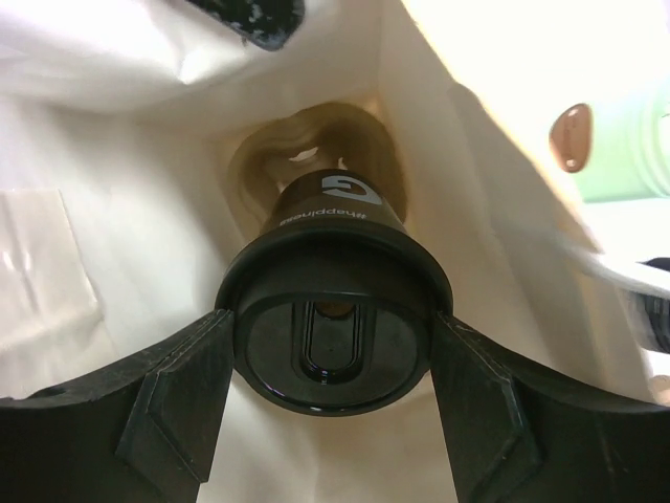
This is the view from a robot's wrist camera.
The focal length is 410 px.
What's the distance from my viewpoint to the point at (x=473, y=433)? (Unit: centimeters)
10.0
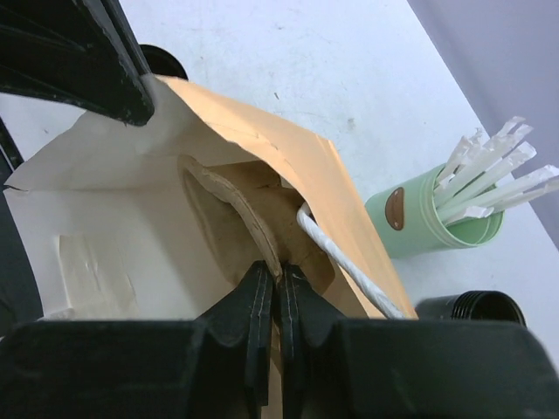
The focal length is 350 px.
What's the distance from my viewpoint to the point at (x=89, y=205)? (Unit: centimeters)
22.4
